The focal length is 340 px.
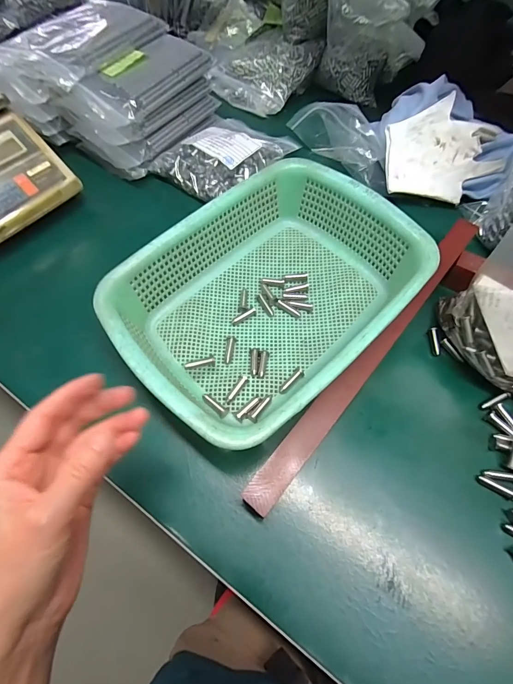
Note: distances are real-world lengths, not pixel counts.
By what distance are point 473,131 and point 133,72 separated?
44.0 centimetres

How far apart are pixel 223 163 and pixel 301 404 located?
1.189ft

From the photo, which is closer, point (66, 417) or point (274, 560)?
point (66, 417)

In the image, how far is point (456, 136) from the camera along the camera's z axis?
17.12 inches

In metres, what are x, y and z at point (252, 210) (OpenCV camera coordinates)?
(-0.005, -0.155, 0.401)

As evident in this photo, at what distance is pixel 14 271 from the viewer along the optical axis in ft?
1.41

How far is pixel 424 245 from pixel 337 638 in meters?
0.35

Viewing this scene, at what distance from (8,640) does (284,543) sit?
19.6 cm

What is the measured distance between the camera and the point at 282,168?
15.22 inches

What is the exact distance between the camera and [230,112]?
57.8 centimetres

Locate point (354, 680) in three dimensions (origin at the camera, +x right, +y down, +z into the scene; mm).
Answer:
(71, 246, 247)

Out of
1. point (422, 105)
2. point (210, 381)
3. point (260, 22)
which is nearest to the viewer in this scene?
point (210, 381)

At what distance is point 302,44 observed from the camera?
560mm

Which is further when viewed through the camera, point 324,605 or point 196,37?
point 196,37

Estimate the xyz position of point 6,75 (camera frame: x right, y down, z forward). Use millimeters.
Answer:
(-328, -349, 444)

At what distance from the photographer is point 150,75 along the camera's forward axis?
437 mm

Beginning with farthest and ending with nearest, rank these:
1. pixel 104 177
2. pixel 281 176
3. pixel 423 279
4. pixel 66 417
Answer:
pixel 104 177 > pixel 281 176 > pixel 423 279 > pixel 66 417

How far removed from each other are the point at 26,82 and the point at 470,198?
0.61 metres

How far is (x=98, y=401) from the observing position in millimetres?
222

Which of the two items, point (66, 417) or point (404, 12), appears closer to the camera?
point (66, 417)

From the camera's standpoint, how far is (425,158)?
448 millimetres

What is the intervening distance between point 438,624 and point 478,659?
0.105 ft

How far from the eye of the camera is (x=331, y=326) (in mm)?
382
